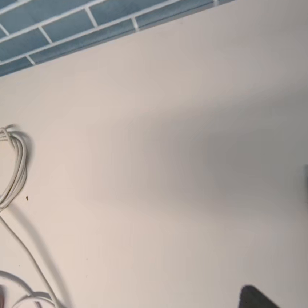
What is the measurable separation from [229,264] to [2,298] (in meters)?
0.262

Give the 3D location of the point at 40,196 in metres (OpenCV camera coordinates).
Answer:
(-0.157, 0.055, 0.317)

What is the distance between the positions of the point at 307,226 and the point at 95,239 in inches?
8.04

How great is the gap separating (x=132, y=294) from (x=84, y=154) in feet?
0.562

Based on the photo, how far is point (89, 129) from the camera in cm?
34.3

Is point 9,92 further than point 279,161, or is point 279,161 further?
point 9,92

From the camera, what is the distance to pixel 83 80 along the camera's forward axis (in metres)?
0.386

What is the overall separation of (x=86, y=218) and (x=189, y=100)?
0.616 ft

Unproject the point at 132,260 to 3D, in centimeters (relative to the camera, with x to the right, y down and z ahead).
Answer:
(-2.5, 10.5, 25.7)

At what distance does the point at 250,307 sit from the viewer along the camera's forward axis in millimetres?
92

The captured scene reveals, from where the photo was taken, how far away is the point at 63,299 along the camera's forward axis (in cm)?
25.6

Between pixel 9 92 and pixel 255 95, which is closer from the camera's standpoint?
pixel 255 95

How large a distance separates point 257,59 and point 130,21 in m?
0.205

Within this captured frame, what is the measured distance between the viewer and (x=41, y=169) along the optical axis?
335 mm

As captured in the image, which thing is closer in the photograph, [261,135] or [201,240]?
[201,240]

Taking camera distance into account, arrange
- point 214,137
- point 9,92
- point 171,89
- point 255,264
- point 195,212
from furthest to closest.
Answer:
1. point 9,92
2. point 171,89
3. point 214,137
4. point 195,212
5. point 255,264

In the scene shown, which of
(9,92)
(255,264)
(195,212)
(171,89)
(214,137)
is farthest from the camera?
(9,92)

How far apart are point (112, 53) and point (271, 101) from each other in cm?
23.8

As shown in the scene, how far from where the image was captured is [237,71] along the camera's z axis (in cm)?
32.3

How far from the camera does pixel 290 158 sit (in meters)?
0.265

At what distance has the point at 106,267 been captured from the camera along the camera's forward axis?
25.9 centimetres

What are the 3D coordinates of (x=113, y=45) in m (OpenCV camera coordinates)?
(-0.068, -0.166, 0.401)

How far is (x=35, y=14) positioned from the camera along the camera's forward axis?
0.380m
